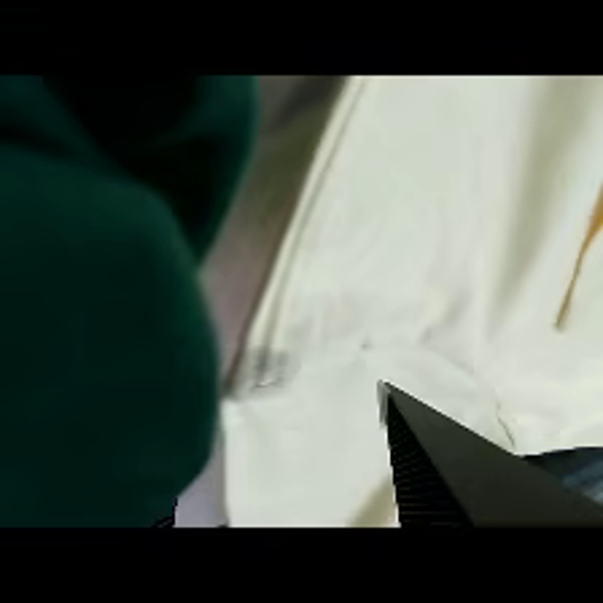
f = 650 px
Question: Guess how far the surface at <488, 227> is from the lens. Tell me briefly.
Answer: The distance between the lens and the surface at <488, 227> is 0.228 m.

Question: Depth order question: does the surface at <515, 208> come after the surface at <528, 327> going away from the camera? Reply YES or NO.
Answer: NO

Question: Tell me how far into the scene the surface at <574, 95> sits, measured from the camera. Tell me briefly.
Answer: Looking through the camera, the surface at <574, 95> is about 0.213 m away.

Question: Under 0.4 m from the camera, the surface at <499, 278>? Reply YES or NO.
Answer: YES

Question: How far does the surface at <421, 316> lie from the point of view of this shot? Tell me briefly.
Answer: The depth of the surface at <421, 316> is 0.236 m.

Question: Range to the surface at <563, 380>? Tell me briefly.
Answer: From the lens, the surface at <563, 380> is about 0.376 m away.

